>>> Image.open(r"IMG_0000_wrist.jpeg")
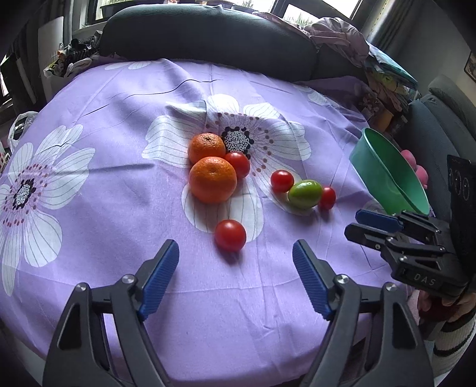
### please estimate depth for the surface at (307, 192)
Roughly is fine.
8 in

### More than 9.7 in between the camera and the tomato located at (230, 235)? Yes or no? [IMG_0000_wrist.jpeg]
no

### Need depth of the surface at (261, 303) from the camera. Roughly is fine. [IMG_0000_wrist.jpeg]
5 in

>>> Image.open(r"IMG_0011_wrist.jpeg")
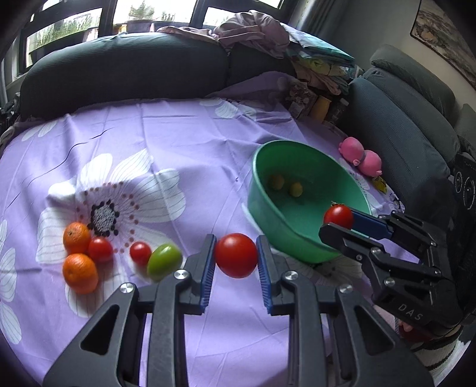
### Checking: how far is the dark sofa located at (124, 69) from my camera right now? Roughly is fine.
14 in

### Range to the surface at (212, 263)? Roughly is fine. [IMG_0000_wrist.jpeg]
5 in

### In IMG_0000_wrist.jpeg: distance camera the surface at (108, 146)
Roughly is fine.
7 in

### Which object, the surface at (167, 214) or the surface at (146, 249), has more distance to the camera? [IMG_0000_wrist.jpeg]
the surface at (167, 214)

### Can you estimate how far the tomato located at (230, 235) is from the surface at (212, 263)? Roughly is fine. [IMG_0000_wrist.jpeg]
1 in

